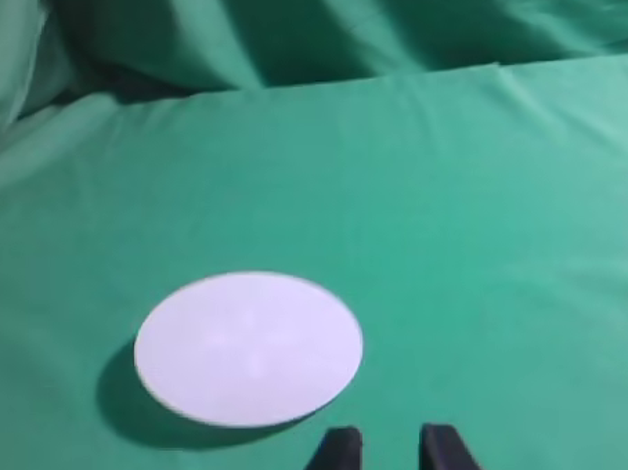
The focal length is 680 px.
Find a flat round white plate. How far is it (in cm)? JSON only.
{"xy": [246, 347], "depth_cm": 36.0}
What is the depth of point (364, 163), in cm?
54.0
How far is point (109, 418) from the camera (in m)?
0.333
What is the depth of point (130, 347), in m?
0.374
